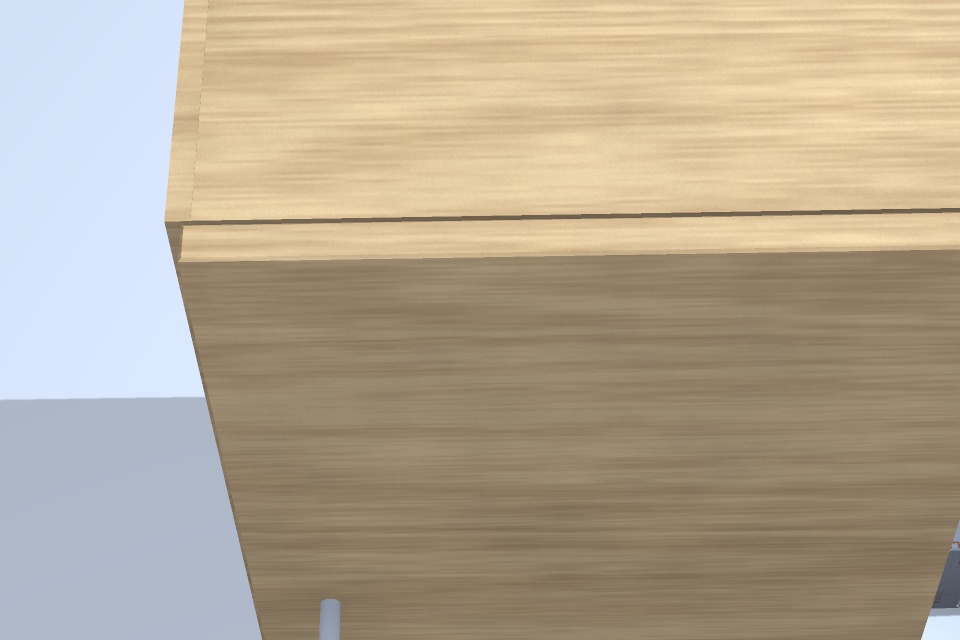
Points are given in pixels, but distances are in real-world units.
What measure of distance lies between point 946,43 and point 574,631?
299 millimetres

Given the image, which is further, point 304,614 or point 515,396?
point 304,614

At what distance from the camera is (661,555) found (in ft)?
2.787

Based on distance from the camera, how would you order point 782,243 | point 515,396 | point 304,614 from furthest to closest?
point 304,614
point 515,396
point 782,243

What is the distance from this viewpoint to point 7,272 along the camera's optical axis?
1384 mm

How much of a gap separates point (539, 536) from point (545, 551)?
12 mm

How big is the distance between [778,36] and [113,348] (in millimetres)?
704

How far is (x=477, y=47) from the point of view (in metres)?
0.733

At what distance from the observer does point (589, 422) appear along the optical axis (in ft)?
2.521

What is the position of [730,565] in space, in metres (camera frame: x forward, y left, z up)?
(0.857, -0.096, -0.094)

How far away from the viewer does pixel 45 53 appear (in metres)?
1.482

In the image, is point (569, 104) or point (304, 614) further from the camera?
point (304, 614)

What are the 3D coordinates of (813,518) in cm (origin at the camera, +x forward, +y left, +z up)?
(82.6, -12.3, -7.3)

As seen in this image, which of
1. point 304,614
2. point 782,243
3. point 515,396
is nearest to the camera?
point 782,243

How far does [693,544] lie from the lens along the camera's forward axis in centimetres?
84.2

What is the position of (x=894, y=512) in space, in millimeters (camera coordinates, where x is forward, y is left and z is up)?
(822, -152, -71)

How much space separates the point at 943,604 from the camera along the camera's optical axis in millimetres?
1238

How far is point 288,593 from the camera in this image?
2.869ft

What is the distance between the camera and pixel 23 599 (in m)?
1.258

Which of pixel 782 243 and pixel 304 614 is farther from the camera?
pixel 304 614

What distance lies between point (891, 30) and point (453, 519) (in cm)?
24.0

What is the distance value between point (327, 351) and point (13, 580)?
0.592 metres

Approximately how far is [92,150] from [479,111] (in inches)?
29.96
